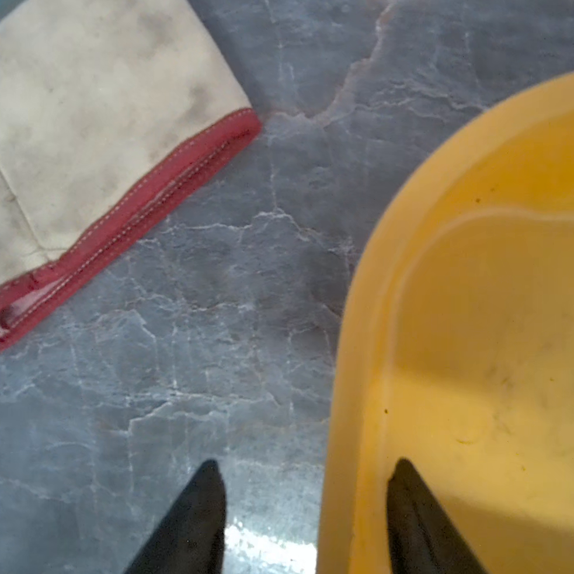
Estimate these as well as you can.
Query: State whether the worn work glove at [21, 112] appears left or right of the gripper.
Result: left
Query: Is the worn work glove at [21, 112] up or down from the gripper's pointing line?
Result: up
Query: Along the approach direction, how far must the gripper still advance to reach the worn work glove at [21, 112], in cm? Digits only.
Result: 6.9
